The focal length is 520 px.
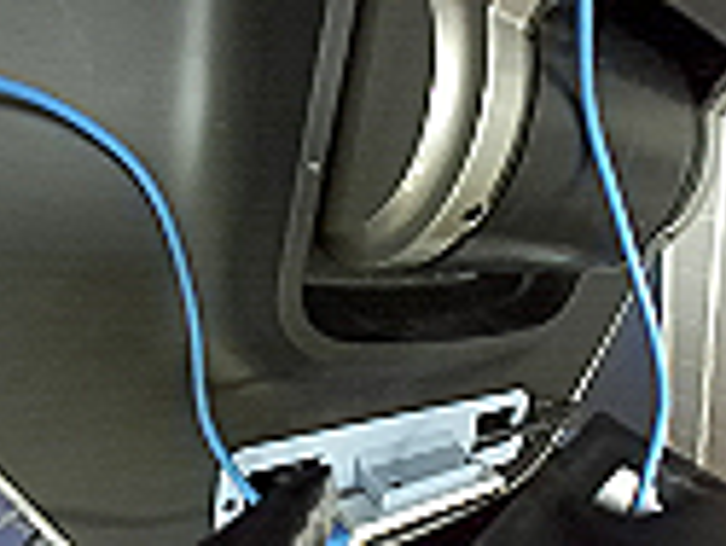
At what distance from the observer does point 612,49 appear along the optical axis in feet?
0.60

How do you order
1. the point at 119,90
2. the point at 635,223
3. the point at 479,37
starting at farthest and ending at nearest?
1. the point at 635,223
2. the point at 119,90
3. the point at 479,37

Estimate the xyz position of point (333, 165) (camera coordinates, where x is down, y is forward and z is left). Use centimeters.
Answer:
(-4.0, 19.8, 1.0)

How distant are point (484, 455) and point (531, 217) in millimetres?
218

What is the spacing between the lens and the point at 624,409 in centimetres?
138.6

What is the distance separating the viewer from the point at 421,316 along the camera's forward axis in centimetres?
29.1

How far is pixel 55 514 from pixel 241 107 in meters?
0.17

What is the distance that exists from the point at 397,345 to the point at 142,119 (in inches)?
5.69

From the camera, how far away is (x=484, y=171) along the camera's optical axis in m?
0.16

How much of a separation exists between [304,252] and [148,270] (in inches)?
2.28

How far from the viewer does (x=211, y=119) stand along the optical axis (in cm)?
19.7

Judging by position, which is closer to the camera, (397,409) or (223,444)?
(223,444)

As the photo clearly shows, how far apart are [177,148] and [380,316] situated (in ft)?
0.43

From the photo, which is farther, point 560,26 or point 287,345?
point 287,345

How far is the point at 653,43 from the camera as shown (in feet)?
0.65

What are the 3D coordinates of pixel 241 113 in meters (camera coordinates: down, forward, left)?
(-0.060, 0.199, 0.045)

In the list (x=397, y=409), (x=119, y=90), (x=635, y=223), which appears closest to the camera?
(x=119, y=90)

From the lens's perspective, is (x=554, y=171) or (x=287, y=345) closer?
(x=554, y=171)

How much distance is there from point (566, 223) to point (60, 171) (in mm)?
179

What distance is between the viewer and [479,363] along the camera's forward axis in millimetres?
322

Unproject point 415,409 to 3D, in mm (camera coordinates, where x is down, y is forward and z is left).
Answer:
(80, 302, -31)

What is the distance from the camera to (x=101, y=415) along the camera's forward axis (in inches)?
7.90

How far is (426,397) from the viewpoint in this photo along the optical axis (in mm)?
304
